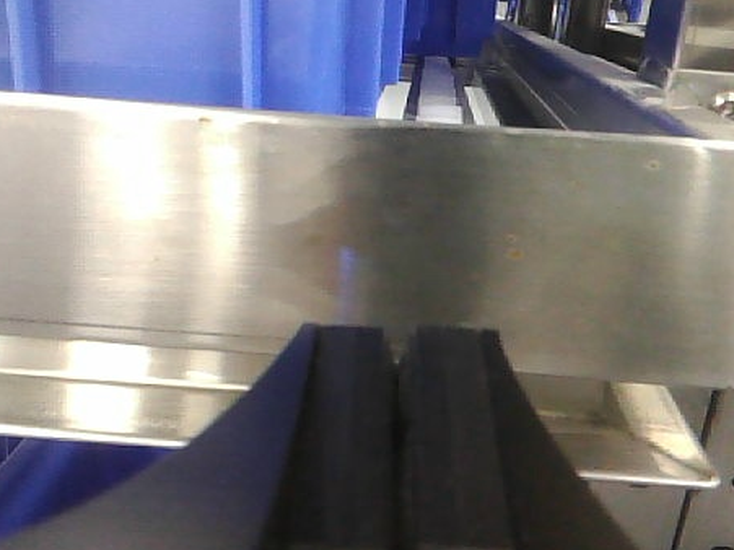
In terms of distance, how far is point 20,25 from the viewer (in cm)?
22.6

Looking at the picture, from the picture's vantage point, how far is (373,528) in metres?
0.07

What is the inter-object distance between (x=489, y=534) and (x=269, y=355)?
17.0 cm

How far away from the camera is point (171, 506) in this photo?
0.07 meters

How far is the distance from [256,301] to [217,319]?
15 mm

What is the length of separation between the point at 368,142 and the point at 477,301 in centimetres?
5.1

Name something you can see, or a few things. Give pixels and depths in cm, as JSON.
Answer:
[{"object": "shelf", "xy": [336, 230], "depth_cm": 21.0}]

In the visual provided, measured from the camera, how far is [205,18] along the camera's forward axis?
0.22 metres

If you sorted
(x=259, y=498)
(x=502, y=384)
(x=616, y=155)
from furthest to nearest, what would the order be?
(x=616, y=155)
(x=502, y=384)
(x=259, y=498)

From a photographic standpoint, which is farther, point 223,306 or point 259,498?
point 223,306

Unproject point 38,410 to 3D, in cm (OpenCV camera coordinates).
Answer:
(-9.4, 3.9, 23.8)

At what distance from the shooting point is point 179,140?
0.22 metres

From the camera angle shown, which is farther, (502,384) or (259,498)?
(502,384)

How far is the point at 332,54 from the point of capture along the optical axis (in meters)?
0.24

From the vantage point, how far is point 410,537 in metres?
0.07

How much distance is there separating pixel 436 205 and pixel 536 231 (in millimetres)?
26

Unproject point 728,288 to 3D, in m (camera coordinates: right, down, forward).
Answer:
(0.100, 0.004, 0.222)

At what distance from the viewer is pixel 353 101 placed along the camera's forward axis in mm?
247
